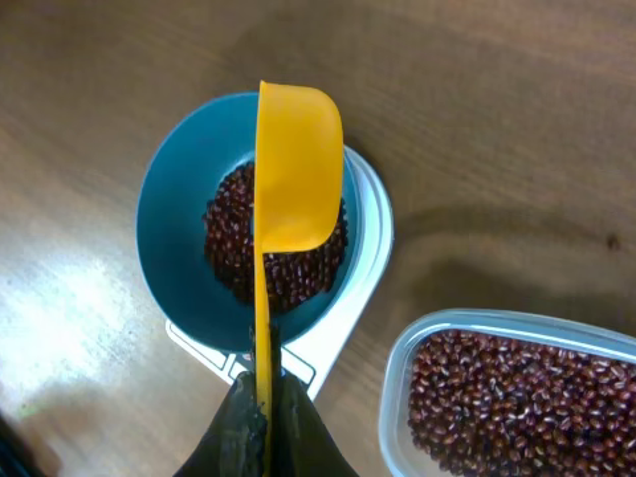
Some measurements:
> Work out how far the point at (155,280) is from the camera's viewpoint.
Roughly 11.8in
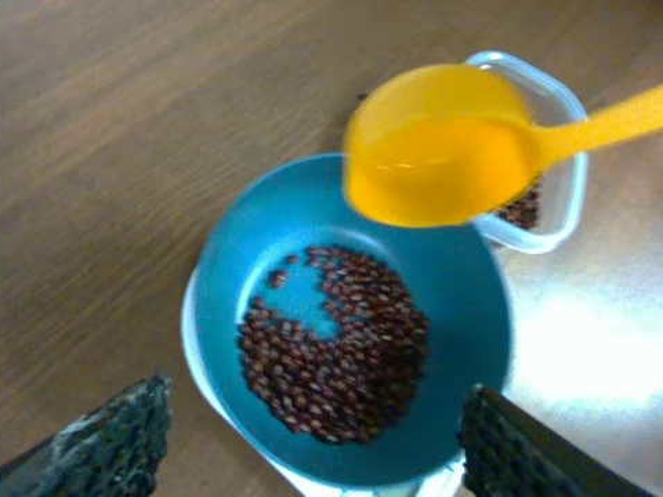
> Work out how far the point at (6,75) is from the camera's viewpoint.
Roughly 12.4in
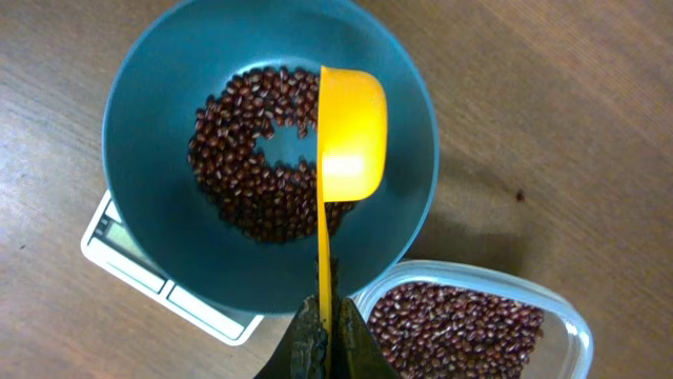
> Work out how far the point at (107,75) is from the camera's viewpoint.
Roughly 10.3in
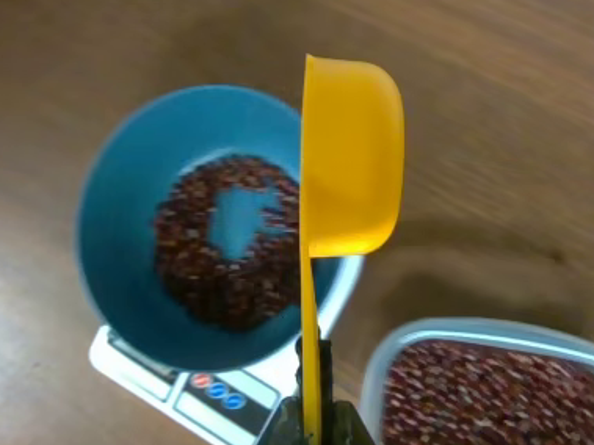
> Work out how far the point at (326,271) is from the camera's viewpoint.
Roughly 13.3in
